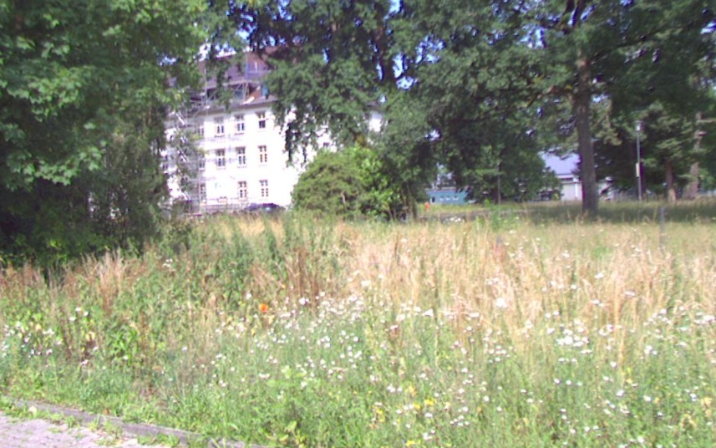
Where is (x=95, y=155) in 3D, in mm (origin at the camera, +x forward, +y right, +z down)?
(10614, -3465, -875)

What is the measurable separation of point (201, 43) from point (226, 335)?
7.99 metres

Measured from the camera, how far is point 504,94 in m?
35.7

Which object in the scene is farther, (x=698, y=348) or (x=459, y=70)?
(x=459, y=70)

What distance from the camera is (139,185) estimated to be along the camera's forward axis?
19.9 m

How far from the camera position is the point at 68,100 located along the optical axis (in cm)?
1015

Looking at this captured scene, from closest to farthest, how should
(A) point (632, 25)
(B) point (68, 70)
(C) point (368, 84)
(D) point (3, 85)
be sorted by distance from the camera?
(D) point (3, 85) < (B) point (68, 70) < (A) point (632, 25) < (C) point (368, 84)

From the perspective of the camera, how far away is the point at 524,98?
41.0 m

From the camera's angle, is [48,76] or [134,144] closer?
[48,76]

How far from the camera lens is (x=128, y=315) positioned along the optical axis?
7266mm

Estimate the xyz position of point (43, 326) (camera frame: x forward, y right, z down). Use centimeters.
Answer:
(722, -283, 91)

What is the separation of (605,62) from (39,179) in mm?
31153

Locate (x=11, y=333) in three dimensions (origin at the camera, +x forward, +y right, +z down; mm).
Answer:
(7207, -3138, 964)

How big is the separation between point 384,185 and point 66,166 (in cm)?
2410

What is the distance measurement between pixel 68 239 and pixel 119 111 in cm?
276

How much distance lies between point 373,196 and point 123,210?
17759mm

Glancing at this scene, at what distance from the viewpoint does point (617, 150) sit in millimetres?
67739

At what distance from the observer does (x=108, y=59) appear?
12983 millimetres

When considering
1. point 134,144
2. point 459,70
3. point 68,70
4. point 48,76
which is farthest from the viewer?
point 459,70

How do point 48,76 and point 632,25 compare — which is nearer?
point 48,76

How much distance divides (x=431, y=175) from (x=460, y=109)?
229 inches

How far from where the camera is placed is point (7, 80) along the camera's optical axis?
1045cm

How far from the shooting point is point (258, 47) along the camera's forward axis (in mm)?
54237
